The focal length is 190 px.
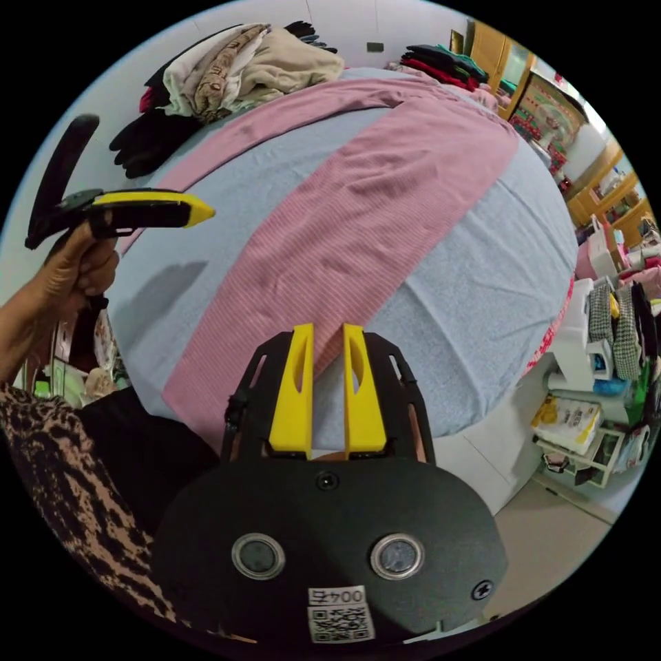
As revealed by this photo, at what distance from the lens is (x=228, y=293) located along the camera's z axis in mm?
214

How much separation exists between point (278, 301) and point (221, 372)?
11.0cm

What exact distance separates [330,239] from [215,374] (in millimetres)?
211

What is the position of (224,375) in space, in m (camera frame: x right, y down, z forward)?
(-0.126, 0.046, 0.204)

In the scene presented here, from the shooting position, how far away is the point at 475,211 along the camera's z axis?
20.0cm

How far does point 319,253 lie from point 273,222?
0.083 metres

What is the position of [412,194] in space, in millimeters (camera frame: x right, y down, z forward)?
(111, -194, 206)

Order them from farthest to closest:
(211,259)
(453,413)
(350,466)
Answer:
(211,259)
(453,413)
(350,466)

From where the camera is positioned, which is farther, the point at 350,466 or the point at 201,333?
the point at 201,333

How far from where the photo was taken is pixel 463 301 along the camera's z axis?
0.193 m

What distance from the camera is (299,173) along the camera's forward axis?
0.759ft

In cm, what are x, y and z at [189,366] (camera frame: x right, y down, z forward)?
(-18.9, 4.0, 21.3)

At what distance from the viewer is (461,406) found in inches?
7.26

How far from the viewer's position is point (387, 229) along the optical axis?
20.4cm

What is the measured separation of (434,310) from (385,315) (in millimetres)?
58

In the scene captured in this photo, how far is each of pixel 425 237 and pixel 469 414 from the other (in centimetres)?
21.8

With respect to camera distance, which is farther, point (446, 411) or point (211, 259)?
point (211, 259)

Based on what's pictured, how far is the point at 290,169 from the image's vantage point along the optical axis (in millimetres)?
234

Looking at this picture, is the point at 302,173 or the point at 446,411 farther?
the point at 302,173

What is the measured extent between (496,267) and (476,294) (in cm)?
6.1

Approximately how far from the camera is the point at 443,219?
0.649ft

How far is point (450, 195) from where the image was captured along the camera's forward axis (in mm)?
200

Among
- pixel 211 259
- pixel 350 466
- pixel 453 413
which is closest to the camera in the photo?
pixel 350 466
